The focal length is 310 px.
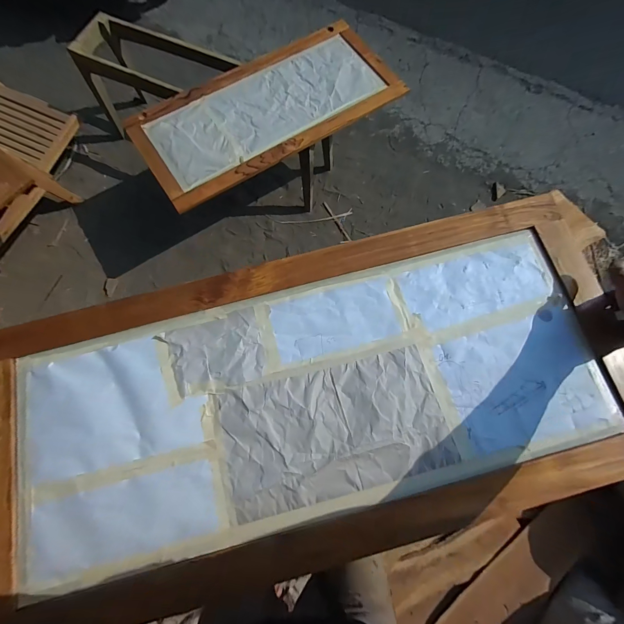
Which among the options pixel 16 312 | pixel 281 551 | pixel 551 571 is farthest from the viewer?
pixel 16 312

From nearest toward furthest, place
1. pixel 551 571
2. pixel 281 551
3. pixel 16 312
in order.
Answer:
1. pixel 281 551
2. pixel 551 571
3. pixel 16 312

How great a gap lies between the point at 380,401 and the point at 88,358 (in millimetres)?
491

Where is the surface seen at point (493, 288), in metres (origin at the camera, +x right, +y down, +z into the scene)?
(0.312, -0.040, 0.525)

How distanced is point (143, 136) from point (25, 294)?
882 millimetres

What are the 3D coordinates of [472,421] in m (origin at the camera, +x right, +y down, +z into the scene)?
(0.248, 0.170, 0.472)

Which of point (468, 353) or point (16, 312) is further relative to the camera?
point (16, 312)

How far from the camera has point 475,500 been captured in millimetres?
441

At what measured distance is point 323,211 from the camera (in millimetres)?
1552

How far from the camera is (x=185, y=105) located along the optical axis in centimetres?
116.1

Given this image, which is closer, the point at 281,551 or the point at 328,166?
the point at 281,551

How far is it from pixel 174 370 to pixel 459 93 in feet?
6.72

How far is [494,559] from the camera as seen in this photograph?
1.13 meters

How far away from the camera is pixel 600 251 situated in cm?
156.8

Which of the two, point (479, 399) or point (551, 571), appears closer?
point (479, 399)

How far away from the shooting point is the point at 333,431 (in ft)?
1.56

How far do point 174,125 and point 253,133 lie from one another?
28.8 centimetres

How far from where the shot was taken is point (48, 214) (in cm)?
141.0

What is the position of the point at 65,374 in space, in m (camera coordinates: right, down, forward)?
(-0.413, 0.104, 0.511)

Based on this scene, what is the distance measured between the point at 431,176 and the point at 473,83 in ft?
1.99

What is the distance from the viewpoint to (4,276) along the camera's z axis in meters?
1.33

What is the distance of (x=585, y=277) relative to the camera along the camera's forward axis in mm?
525

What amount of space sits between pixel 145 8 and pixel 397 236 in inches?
87.11
